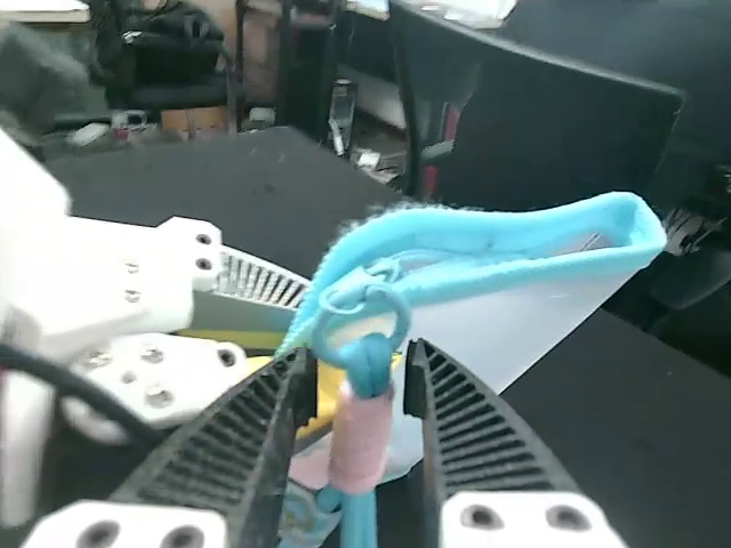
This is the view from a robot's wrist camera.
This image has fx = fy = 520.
deeper object, the point at (554, 403) vs the point at (161, 476): point at (554, 403)
deeper object, the point at (258, 23) vs the point at (607, 418): point at (258, 23)
deeper object, the point at (380, 114) vs the point at (457, 422): point at (380, 114)
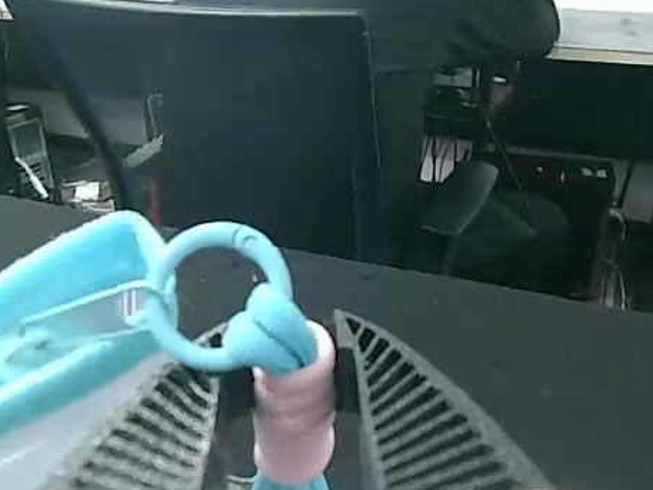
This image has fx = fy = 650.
deeper object, the point at (30, 333) vs the point at (127, 36): point at (127, 36)
deeper object, the point at (252, 110) vs the point at (70, 159): point at (70, 159)
deeper object, the point at (369, 96) vs the point at (263, 207): point at (263, 207)
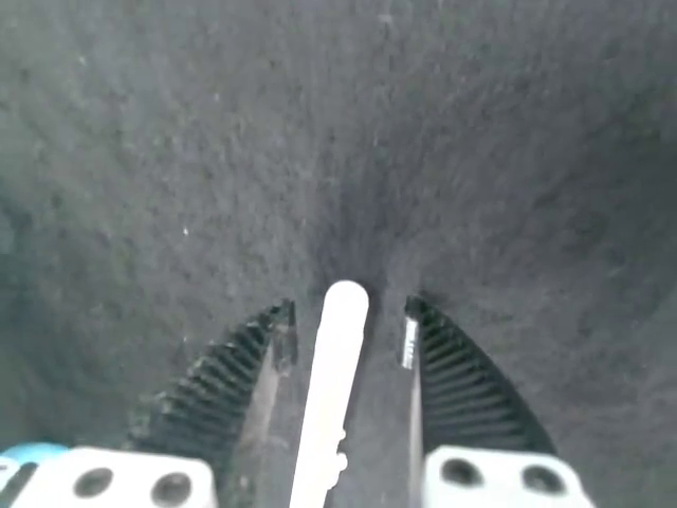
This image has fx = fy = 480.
deeper object, the point at (386, 279) vs the point at (174, 24): point at (386, 279)
deeper object, the point at (318, 290) vs the point at (149, 373): point at (149, 373)
deeper object, the point at (574, 182) vs the point at (141, 333): point at (141, 333)
